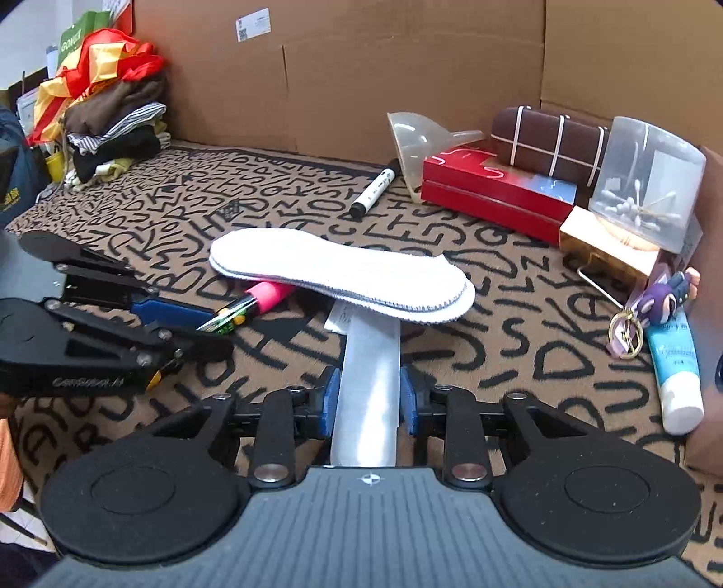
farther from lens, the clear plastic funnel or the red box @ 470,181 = clear plastic funnel
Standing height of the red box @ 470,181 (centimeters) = 4.9
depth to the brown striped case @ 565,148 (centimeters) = 25.3
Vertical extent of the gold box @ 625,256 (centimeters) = 4.5
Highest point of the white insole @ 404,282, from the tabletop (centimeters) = 3.1
